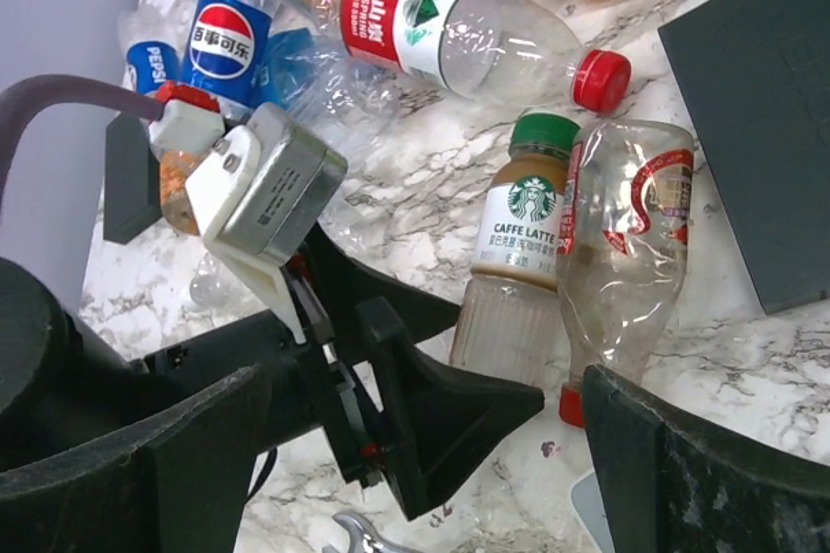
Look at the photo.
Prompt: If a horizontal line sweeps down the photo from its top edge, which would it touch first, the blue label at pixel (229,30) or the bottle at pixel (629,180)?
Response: the blue label

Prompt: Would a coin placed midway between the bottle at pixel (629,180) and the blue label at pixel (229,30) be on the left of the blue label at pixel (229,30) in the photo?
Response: no

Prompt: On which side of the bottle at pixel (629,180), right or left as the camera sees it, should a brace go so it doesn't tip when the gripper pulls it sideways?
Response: left

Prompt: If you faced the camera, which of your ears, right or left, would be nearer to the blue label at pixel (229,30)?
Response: right

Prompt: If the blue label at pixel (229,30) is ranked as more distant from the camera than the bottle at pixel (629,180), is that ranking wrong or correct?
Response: correct

